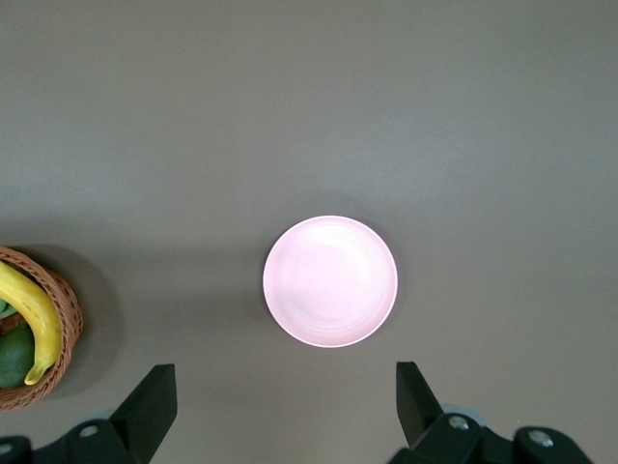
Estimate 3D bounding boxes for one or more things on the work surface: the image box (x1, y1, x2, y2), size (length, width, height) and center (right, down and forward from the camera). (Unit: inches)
- pink plate: [263, 216, 398, 347], [7.5, 7.5, 0.9], [1.3, 2.9, 22.1] in

